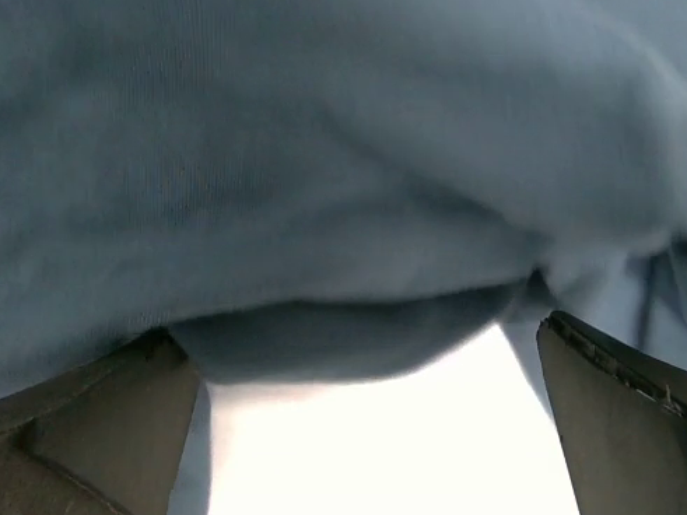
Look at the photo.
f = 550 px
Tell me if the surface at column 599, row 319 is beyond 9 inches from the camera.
No
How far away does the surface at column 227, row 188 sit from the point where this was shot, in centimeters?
10.9 centimeters
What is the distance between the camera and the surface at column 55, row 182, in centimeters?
10.6 centimeters
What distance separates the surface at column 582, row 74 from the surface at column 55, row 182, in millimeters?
106 millimeters
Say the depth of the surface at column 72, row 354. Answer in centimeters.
11.7 centimeters
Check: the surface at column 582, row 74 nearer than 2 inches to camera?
No
